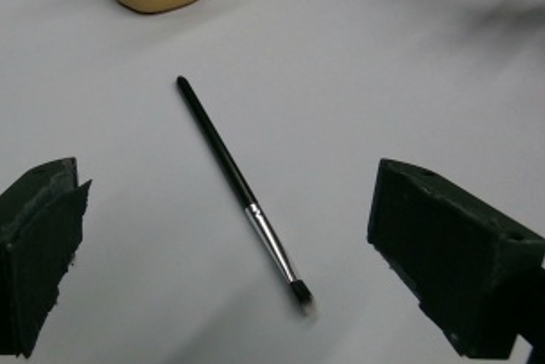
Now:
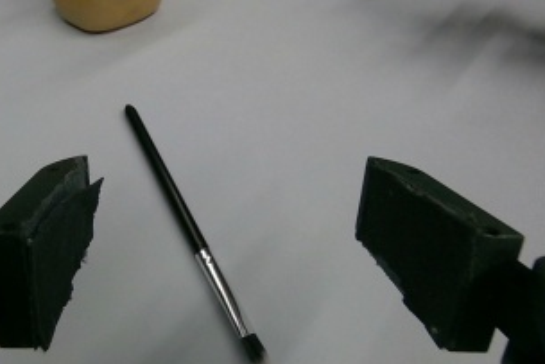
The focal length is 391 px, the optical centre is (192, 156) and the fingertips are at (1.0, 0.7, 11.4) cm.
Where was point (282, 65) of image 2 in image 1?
[325, 49]
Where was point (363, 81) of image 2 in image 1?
[403, 68]
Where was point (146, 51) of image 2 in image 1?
[195, 31]
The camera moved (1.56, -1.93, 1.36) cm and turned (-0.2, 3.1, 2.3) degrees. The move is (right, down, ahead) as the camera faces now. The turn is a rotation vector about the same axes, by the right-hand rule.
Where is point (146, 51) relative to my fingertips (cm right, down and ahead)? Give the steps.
Match in image 1: (195, 31)
Lens distortion: small
With the camera's turn undone = (195, 31) rotated by (0.2, -3.1, -2.3) degrees = (169, 30)
Shift in x = 169 - 146 = 23 px
Pixels from centre = 169 - 192 = -23 px
Depth = (focal length * move right - pixels from centre * move ahead) / shift = (391 * 1.56 - (-23) * 1.36) / 23 = (609.96 - (-31.28)) / 23 = 641.24 / 23 = 27.9 cm
Right of the camera = (x - centre x) * depth / focal length = (146 - 192) * 27.9 / 391 = -3.3 cm
Down from the camera = (y - centre y) * depth / focal length = (51 - 156) * 27.9 / 391 = -7.5 cm
Offset = (right, down, depth) - fingertips = (-3.3, -7.5, 27.9) - (1.0, 0.7, 11.4) = (-4.3, -8.2, 16.5) cm
Between the fingers? no
